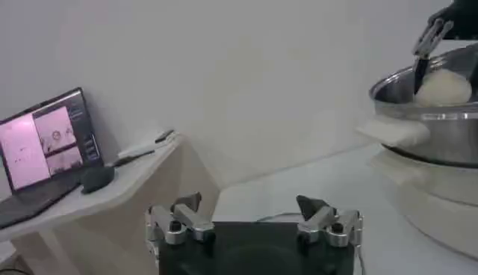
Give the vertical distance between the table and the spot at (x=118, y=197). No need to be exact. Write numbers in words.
twenty-one centimetres

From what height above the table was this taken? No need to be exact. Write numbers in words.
thirty-five centimetres

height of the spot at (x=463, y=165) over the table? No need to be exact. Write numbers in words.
sixteen centimetres

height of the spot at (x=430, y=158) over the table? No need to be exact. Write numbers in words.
sixteen centimetres

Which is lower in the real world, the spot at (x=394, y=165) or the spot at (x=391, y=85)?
the spot at (x=394, y=165)

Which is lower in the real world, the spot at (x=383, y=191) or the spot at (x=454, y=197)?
the spot at (x=383, y=191)

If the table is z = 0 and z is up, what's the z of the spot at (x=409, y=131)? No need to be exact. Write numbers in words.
twenty centimetres

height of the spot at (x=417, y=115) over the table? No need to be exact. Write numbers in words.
twenty-two centimetres

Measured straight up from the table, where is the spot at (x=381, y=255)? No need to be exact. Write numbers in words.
zero centimetres

